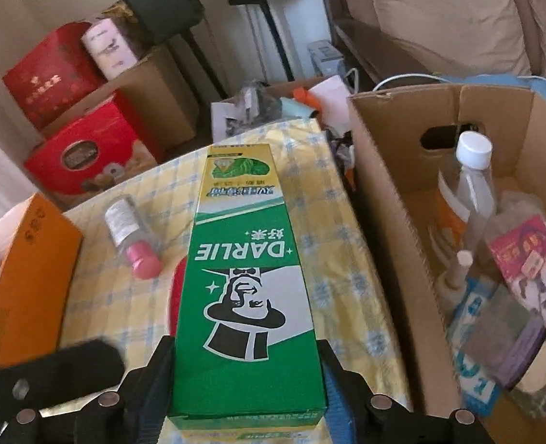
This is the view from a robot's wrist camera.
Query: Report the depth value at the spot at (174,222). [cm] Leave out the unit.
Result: 30.3
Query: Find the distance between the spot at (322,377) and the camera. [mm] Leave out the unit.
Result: 95
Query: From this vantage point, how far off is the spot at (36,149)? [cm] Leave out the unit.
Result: 58.7
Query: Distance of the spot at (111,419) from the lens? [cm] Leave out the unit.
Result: 5.6
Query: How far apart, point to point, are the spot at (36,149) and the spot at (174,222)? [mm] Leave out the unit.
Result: 623
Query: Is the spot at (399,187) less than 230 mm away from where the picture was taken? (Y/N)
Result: N
